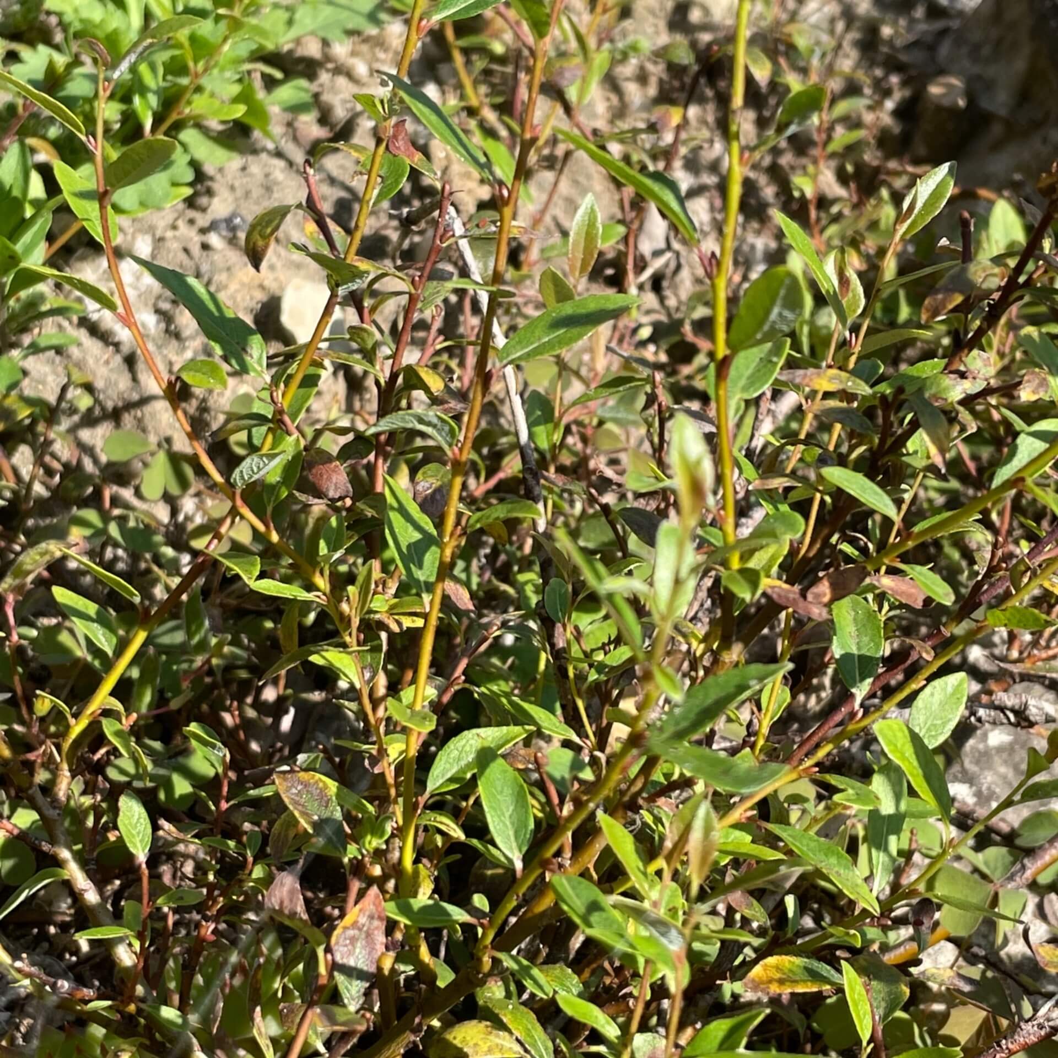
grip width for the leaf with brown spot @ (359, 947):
1.4 centimetres
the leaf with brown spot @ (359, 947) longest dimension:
3.2 centimetres
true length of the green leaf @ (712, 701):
3.5 centimetres
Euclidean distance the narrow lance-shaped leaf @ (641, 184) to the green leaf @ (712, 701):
11.8 centimetres
